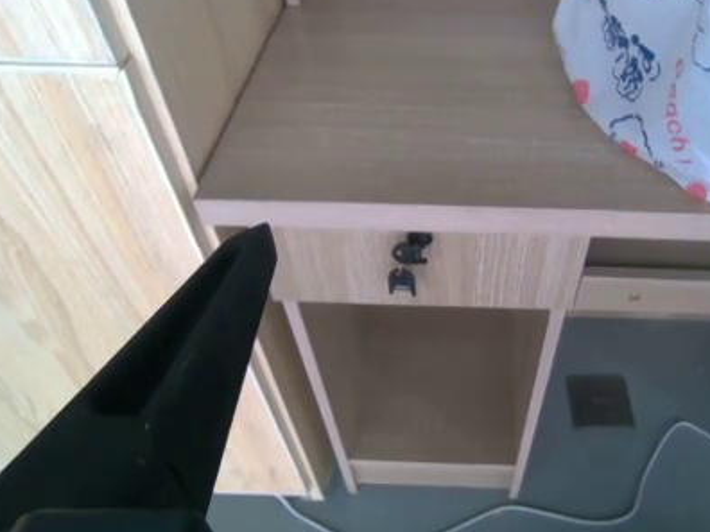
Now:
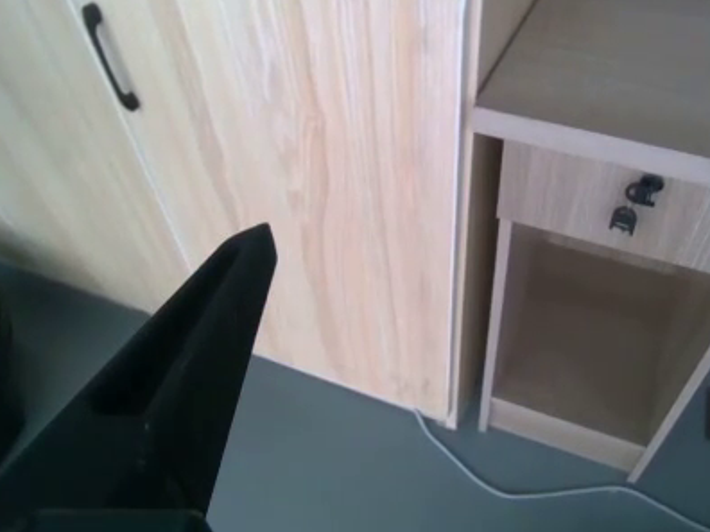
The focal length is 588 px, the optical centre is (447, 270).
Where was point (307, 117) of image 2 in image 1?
[2, 242]
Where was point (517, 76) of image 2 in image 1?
[245, 146]
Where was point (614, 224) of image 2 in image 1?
[393, 288]
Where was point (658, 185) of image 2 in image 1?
[426, 239]
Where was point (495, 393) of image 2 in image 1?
[352, 455]
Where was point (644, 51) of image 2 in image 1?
[387, 86]
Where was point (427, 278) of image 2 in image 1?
hidden
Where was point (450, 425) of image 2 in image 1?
[317, 497]
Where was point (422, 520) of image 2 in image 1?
out of view
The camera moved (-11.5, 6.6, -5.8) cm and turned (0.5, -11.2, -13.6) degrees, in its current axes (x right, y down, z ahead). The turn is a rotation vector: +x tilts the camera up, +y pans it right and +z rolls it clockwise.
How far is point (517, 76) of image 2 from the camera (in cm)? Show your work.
Same point in image 1: (245, 146)
Lens distortion: small
Without the rotation = (245, 146) rotated by (-0.5, 11.2, 13.6) degrees = (398, 127)
Parallax in x = 398 - 517 = -119 px
Pixels from centre = 398 - 447 = -49 px
Depth = (focal length × move right - pixels from centre × move ahead) / parallax = (588 × (-11.5) - (-49) × (-5.8)) / (-119) = (-6762 - 284.2) / (-119) = -7046.2 / (-119) = 59.2 cm
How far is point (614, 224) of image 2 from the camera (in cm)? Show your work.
Same point in image 1: (393, 288)
Lens distortion: small
Without the rotation = (393, 288) rotated by (-0.5, 11.2, 13.6) degrees = (504, 294)
Parallax in x = 504 - 614 = -110 px
Pixels from centre = 504 - 447 = 57 px
Depth = (focal length × move right - pixels from centre × move ahead) / parallax = (588 × (-11.5) - 57 × (-5.8)) / (-110) = (-6762 - (-330.6)) / (-110) = -6431.4 / (-110) = 58.5 cm
